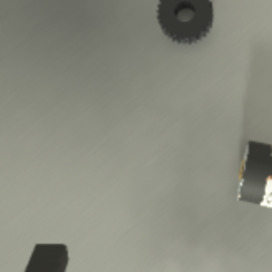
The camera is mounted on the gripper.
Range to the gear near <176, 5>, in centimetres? Approx. 28.4 centimetres
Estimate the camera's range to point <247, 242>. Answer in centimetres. Approx. 28.7 centimetres
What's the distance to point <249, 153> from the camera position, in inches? Approx. 10.2 inches
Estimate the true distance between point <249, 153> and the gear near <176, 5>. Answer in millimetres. Approx. 93 millimetres
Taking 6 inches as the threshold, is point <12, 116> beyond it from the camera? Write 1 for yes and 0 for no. 1
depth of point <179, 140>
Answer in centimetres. Approx. 29.5 centimetres
